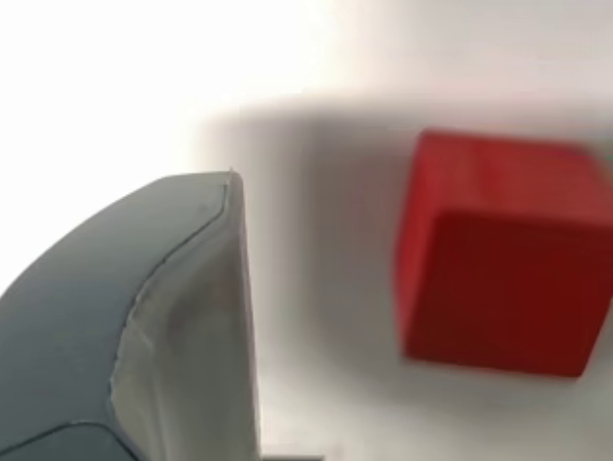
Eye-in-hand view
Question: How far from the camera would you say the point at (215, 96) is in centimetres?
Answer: About 18.3 cm

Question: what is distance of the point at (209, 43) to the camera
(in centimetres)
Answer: About 17.7 cm

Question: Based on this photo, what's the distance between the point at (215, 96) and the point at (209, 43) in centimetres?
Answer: About 1.3 cm

